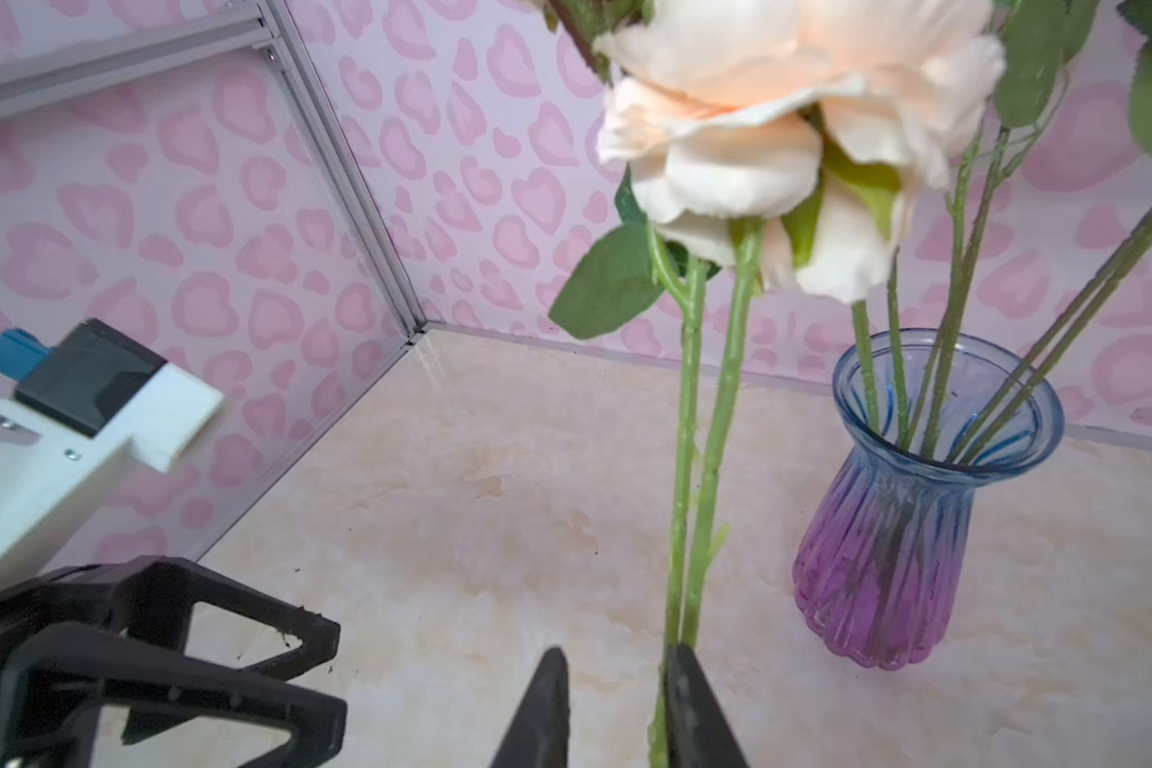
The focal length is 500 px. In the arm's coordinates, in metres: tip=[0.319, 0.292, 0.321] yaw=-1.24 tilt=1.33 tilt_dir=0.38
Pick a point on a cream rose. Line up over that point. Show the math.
Cream rose: pixel (782, 28)
Going straight down, the gripper lands: below the picture
Offset right in the picture ~ 0.041 m
Offset up in the picture ~ 0.047 m
Picture right, in the arm's axes = (cos(yaw), sin(yaw)) = (cos(-1.24), sin(-1.24)) = (0.325, -0.946)
Picture up, in the arm's axes = (-sin(yaw), cos(yaw)) = (0.946, 0.325)
Move = offset right * picture right + offset up * picture up = 0.041 * (0.325, -0.946) + 0.047 * (0.946, 0.325) = (0.058, -0.024) m
Goal = tip + move = (0.319, 0.292) + (0.058, -0.024) = (0.377, 0.268) m
Length of the move = sqrt(0.058**2 + (-0.024)**2) = 0.063 m
Lined up to begin with (within 0.02 m)? 0.063 >= 0.02, so no
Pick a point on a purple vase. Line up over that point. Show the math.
Purple vase: pixel (886, 538)
Going straight down, the gripper lands: below the picture
Offset right in the picture ~ 0.138 m
Offset up in the picture ~ 0.132 m
Picture right, in the arm's axes = (cos(yaw), sin(yaw)) = (cos(-1.24), sin(-1.24)) = (0.325, -0.946)
Picture up, in the arm's axes = (-sin(yaw), cos(yaw)) = (0.946, 0.325)
Move = offset right * picture right + offset up * picture up = 0.138 * (0.325, -0.946) + 0.132 * (0.946, 0.325) = (0.170, -0.088) m
Goal = tip + move = (0.319, 0.292) + (0.170, -0.088) = (0.489, 0.204) m
Length of the move = sqrt(0.170**2 + (-0.088)**2) = 0.191 m
Lined up to begin with (within 0.02 m)? 0.191 >= 0.02, so no
